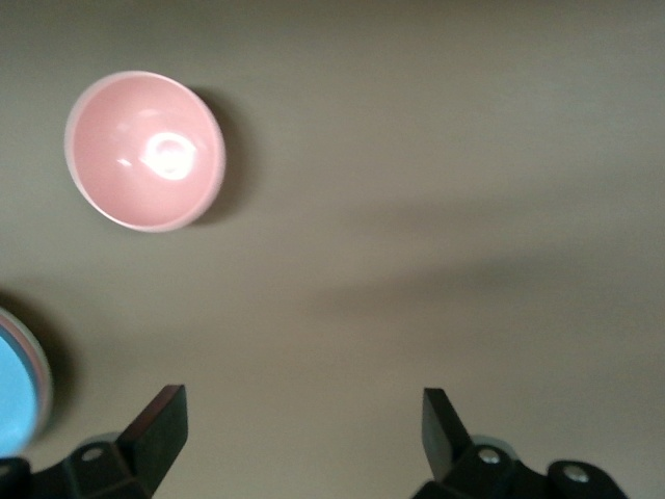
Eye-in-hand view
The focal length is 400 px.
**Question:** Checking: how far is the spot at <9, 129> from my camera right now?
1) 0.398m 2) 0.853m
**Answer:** 1) 0.398m

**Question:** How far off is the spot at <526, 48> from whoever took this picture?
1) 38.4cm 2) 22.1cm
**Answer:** 1) 38.4cm

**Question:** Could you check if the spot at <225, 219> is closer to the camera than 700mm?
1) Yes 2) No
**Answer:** 1) Yes

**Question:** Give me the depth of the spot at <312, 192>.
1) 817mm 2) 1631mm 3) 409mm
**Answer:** 3) 409mm

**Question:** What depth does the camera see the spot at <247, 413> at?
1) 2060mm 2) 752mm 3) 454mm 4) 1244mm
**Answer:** 3) 454mm

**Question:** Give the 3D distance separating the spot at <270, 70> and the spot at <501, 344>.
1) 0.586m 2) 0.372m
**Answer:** 2) 0.372m

